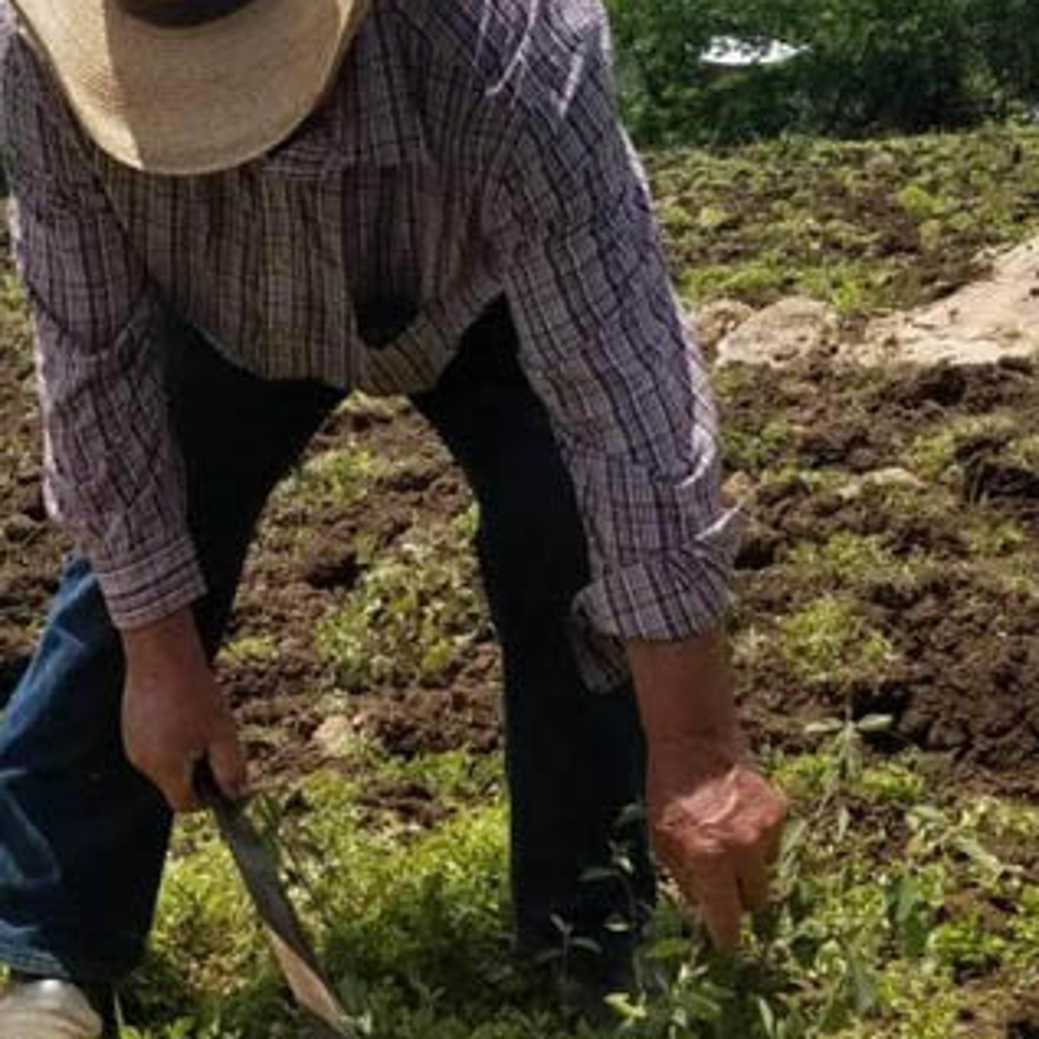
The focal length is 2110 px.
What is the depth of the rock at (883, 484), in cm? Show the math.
Opposite edges: (837, 493), (930, 484)
True size ≈ 27.0 cm
Apparent size = √((930 − 837)² + (493 − 484)²) = 93 px
Depth = focal length × true size ÷ apparent size = 2110 × 27.0 ÷ 93 = 612.6 cm
